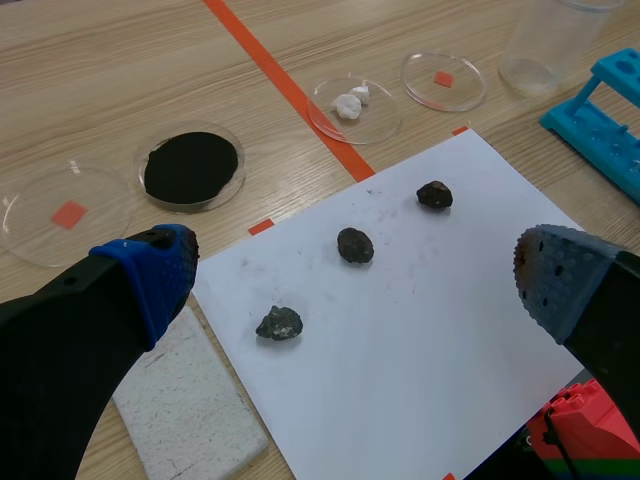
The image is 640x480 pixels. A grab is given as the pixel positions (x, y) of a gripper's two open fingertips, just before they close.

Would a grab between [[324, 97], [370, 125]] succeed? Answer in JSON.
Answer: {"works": true}

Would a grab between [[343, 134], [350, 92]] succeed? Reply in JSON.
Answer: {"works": false, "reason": "blocked"}

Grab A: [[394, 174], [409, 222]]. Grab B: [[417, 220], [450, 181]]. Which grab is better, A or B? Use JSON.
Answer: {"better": "B", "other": "misses"}

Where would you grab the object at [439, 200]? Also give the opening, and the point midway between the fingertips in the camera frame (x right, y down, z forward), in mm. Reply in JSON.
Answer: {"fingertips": [[427, 180], [438, 218]], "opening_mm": 39, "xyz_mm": [91, -40, 327]}

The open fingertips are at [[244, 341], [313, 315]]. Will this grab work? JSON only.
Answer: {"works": true}

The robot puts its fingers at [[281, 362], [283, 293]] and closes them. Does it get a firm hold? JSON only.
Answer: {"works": true}

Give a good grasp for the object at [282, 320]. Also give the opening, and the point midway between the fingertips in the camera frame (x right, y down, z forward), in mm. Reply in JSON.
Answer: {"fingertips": [[278, 357], [283, 298]], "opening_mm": 41, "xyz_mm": [-28, 53, 262]}

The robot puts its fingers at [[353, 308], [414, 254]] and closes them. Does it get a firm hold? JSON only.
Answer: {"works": false, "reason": "misses"}

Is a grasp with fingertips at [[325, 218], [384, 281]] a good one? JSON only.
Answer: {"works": true}

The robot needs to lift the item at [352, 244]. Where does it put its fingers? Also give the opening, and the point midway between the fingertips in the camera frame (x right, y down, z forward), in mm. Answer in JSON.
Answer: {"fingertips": [[335, 268], [369, 233]], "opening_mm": 42, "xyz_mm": [22, 3, 296]}

